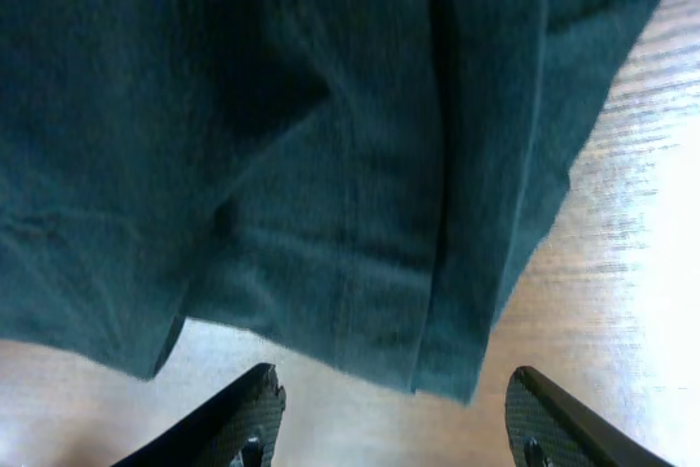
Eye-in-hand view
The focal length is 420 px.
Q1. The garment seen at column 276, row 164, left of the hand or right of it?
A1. Left

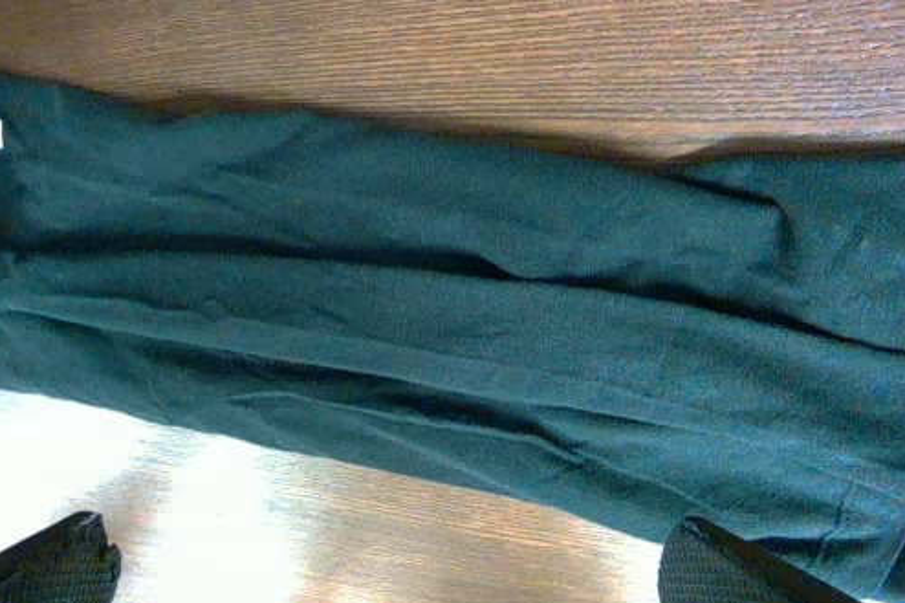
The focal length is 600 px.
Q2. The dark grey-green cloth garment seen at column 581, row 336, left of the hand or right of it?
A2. Right

